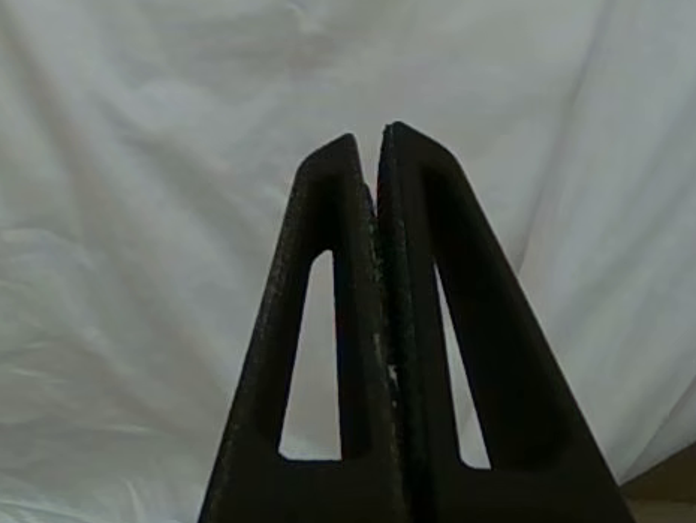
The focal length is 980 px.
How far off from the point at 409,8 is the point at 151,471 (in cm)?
30.6

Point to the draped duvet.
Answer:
(75, 32)

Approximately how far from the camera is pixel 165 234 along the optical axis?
0.49 m

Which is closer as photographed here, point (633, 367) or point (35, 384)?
point (633, 367)

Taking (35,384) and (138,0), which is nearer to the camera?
(138,0)

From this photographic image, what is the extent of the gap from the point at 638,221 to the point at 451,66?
0.11 m

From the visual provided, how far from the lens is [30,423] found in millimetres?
553

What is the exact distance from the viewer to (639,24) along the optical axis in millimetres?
438

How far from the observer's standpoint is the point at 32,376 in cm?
52.8

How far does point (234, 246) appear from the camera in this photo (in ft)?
1.63

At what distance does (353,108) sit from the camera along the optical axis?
0.47 meters

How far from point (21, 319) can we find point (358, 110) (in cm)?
21.0

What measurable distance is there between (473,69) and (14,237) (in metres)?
0.25

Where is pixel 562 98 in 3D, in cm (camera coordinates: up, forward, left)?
(7.6, 45.4, -9.8)

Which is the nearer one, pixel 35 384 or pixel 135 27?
pixel 135 27

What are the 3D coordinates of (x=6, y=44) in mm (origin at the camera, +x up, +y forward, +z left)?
(108, 465, 170)

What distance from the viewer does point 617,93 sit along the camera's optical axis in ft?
1.45

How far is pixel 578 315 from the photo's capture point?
17.78 inches
